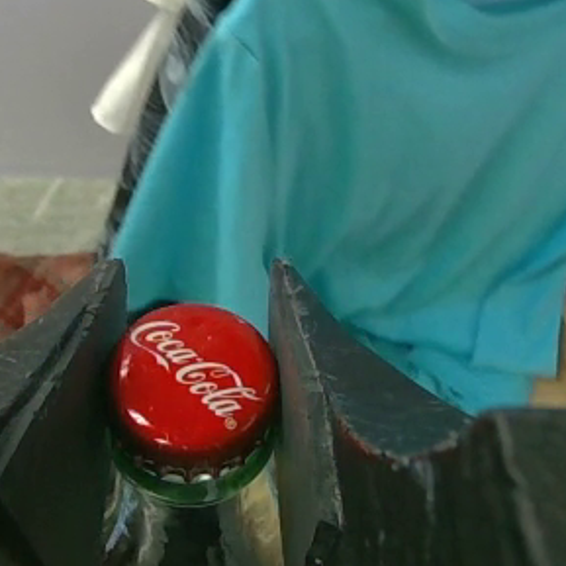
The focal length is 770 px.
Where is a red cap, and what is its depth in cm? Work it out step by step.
Location: (192, 367)
Edge pixels: (194, 304), (194, 474)
Apparent size = 474 - 304 = 170 px
Real size ≈ 2.6 cm
Depth = focal length · real size / apparent size = 770 · 2.6 / 170 = 11.8 cm
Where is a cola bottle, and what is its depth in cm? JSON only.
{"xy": [179, 439], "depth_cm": 10.8}
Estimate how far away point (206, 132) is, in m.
0.354
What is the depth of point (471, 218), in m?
0.552
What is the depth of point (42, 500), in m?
0.074
